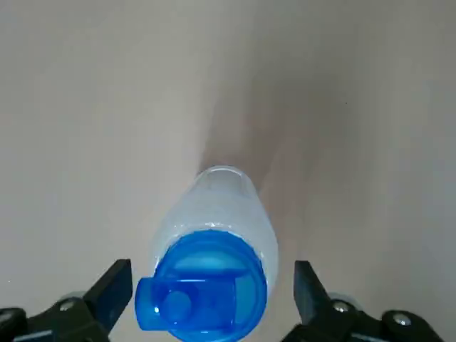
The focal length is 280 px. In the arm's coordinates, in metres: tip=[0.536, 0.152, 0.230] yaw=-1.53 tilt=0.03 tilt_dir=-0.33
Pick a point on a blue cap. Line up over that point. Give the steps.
Blue cap: pixel (203, 295)
Going straight down, the gripper lands at: (214, 264)
Offset right in the picture ≈ -0.005 m
Offset up in the picture ≈ -0.010 m
Picture right, in the arm's axes = (cos(yaw), sin(yaw)) = (cos(-1.53), sin(-1.53)) = (0.041, -0.999)
Picture up, in the arm's axes = (-sin(yaw), cos(yaw)) = (0.999, 0.041)
Move = offset right × picture right + offset up × picture up = -0.005 × (0.041, -0.999) + (-0.010) × (0.999, 0.041) = (-0.010, 0.005) m
New position = tip + move = (0.536, 0.152) + (-0.010, 0.005) = (0.526, 0.157) m
Length of the move = √((-0.010)² + 0.005²) = 0.011 m
Lined up before the move (within 0.02 m)? 0.011 < 0.02, so yes
